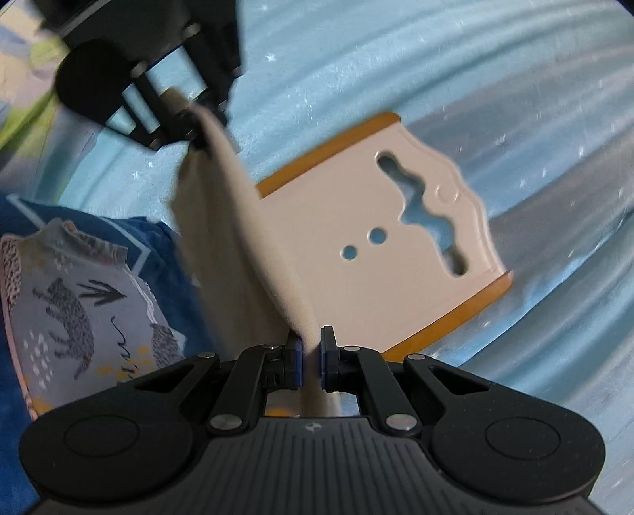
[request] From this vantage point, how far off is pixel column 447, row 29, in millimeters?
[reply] 406 mm
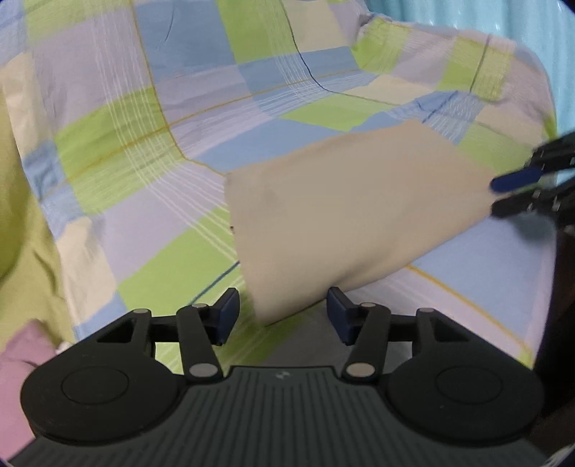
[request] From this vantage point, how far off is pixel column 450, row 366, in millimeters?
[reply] 55 mm
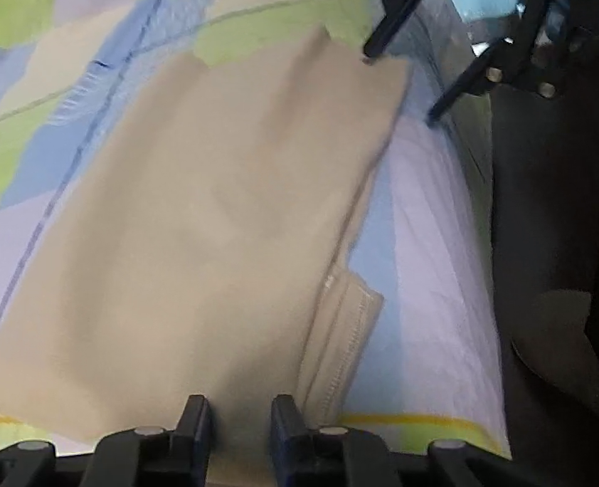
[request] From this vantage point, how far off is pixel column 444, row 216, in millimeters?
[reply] 228 mm
